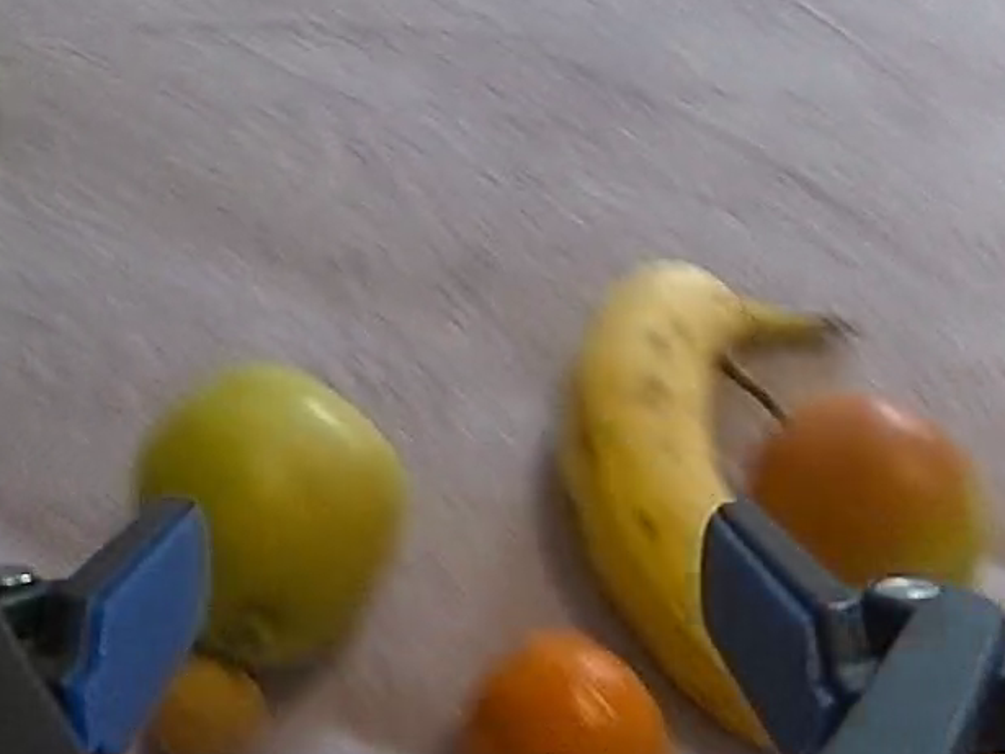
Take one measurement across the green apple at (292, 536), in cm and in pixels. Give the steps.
Actual span ≈ 6.5 cm
Endpoints: (221, 374), (341, 646)
Span in pixels = √((341 - 221)² + (646 - 374)²) = 297 px
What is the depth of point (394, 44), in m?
0.443
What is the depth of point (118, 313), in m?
0.332
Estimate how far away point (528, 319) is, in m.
0.357
